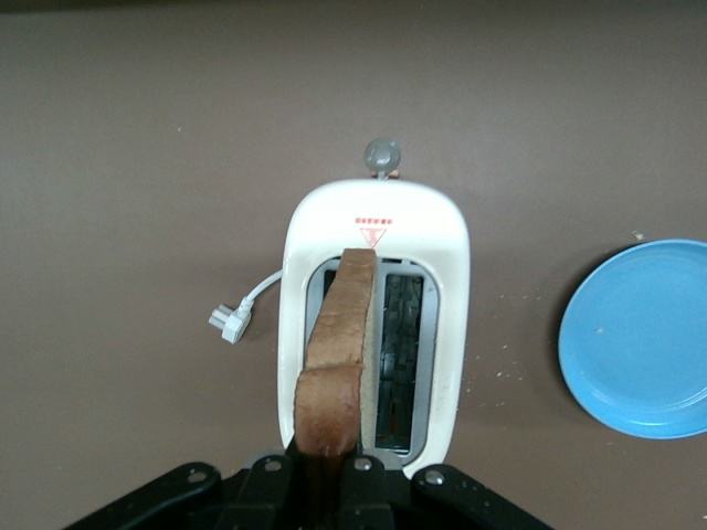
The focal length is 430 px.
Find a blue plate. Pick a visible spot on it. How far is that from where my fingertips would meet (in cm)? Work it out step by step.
Where the fingertips would meet: pixel (330, 431), depth ≈ 16.4 cm
Blue plate: pixel (634, 322), depth ≈ 42.5 cm
Forward = object depth - fingertip depth = 42.5 - 16.4 = 26.1 cm
Right of the fingertips ≈ 28.8 cm
Down from the fingertips ≈ -0.9 cm
Straight-line distance = √(forward² + right² + down²) = √(26.1² + 28.8² + (-0.9)²) = 38.9 cm
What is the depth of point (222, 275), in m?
0.459
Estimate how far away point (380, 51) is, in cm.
41.4
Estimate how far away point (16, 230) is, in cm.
47.1
